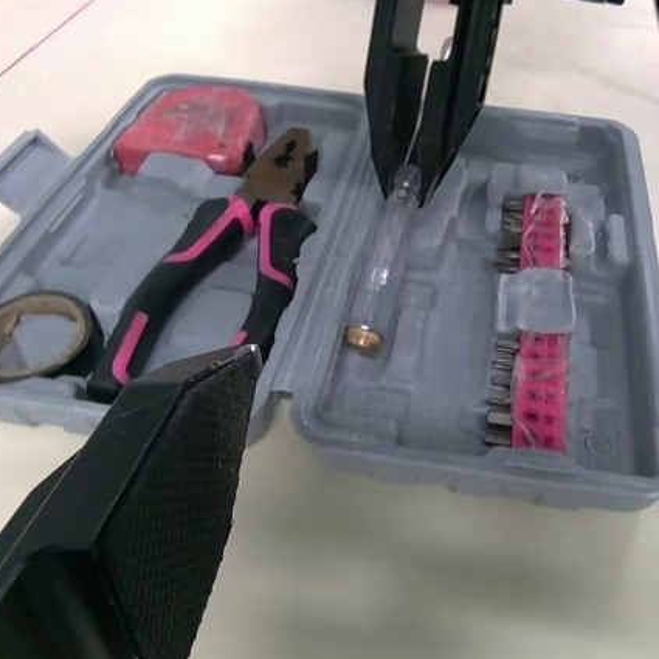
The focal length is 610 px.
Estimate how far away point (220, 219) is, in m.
0.247
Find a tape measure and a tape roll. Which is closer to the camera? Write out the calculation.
Tape measure: at (191, 124), depth ≈ 28.6 cm
Tape roll: at (31, 337), depth ≈ 21.6 cm
Comparison: 21.6 < 28.6
Answer: tape roll
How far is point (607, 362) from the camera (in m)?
0.216
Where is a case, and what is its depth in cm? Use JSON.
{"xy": [473, 467], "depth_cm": 17.7}
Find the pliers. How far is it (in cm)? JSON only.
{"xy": [194, 265], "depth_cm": 23.4}
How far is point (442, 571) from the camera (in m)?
0.171
